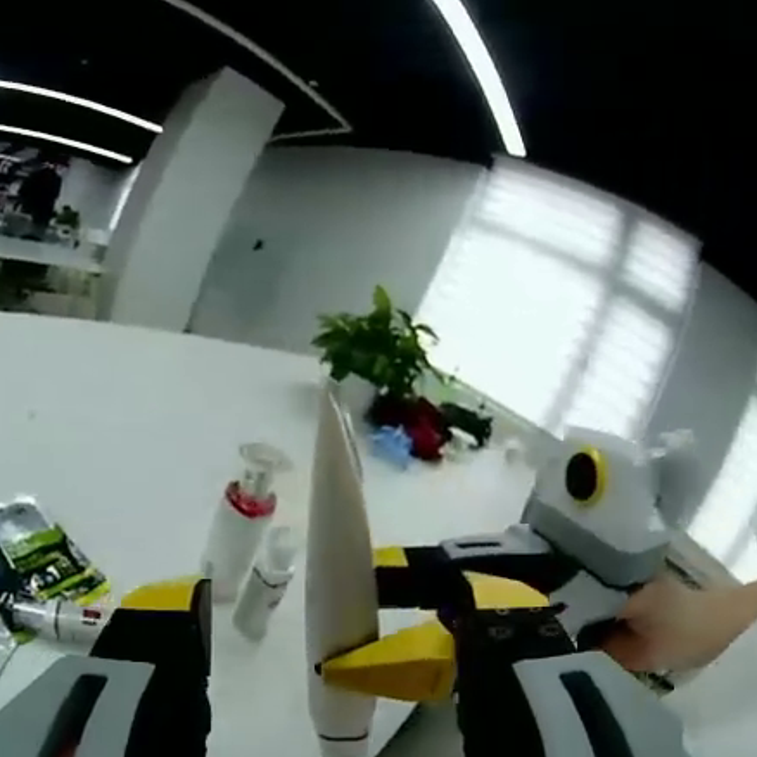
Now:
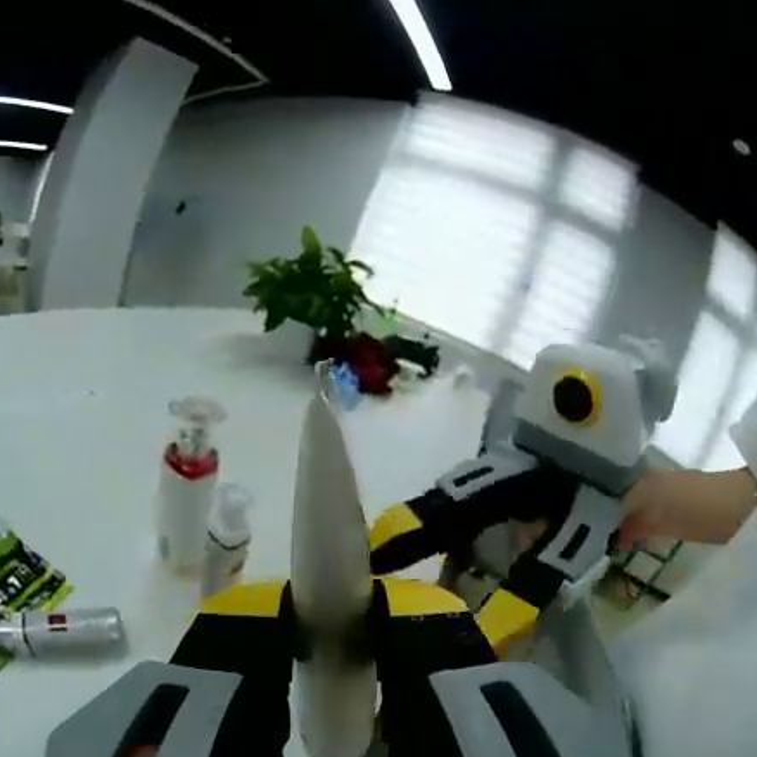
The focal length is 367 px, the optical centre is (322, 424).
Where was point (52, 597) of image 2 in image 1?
[88, 593]
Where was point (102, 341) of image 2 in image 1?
[170, 366]
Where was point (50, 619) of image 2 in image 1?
[85, 613]
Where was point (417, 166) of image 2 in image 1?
[488, 233]
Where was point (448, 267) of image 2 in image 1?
[511, 338]
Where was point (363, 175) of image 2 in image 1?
[438, 237]
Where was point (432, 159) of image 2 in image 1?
[504, 227]
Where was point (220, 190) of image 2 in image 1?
[298, 235]
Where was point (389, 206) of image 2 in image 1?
[460, 271]
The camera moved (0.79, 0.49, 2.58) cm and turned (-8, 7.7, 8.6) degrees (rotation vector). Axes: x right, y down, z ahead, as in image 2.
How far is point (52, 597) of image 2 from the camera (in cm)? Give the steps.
In image 1: (88, 593)
Lens distortion: too large to triangulate
Estimated depth ≈ 22.3 cm
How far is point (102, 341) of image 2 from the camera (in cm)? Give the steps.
In image 1: (170, 366)
Lens distortion: too large to triangulate
Estimated depth ≈ 75.4 cm
